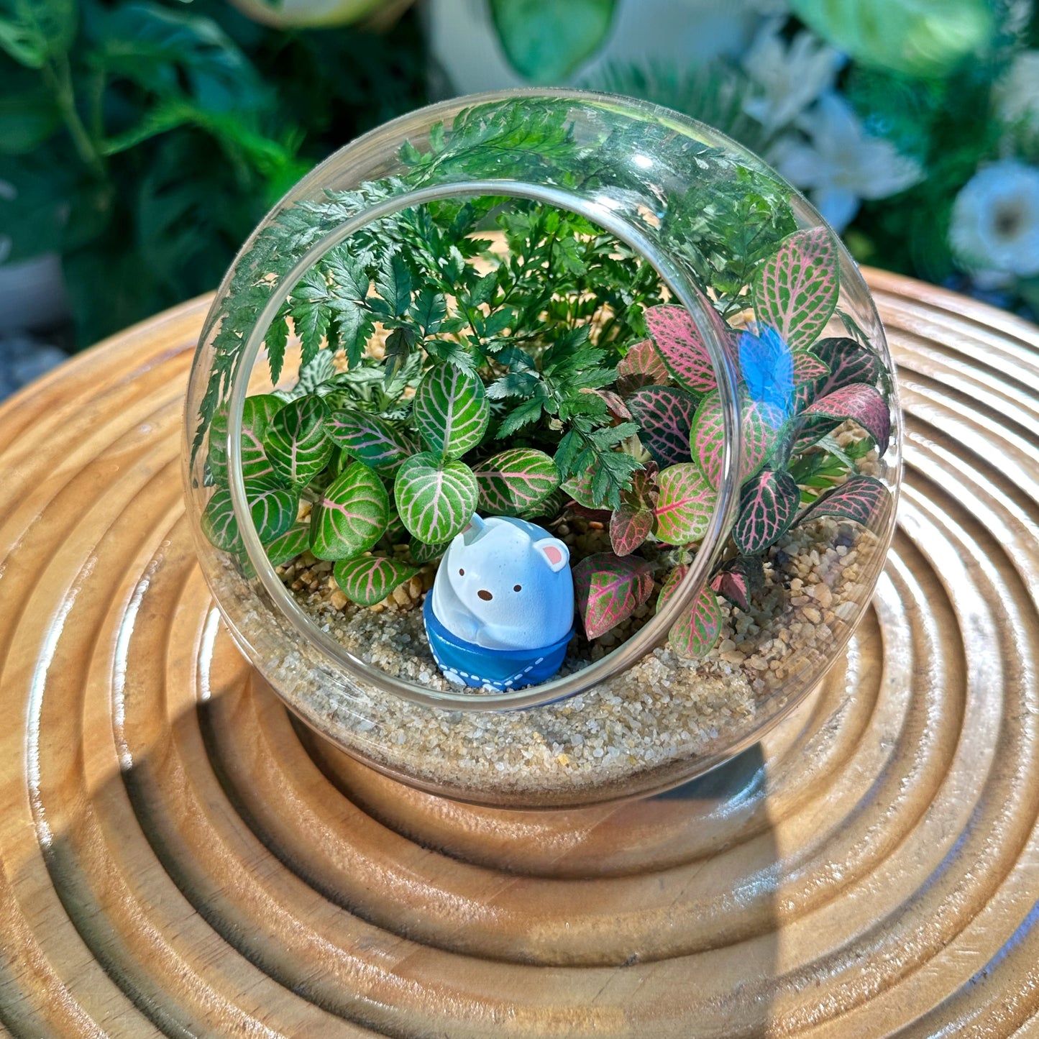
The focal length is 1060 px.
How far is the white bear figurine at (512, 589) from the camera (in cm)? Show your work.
Edge pixels: (433, 585), (573, 585)
Actual span ≈ 2.6 cm
Apparent span = 573 - 433 = 140 px
Distance = focal length × actual span / apparent span = 1060 × 2.6 / 140 = 19.7 cm
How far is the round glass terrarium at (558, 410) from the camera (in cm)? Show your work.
Edge pixels: (183, 445), (900, 445)
Actual span ≈ 13.9 cm
Apparent span = 900 - 183 = 717 px
Distance = focal length × actual span / apparent span = 1060 × 13.9 / 717 = 20.5 cm
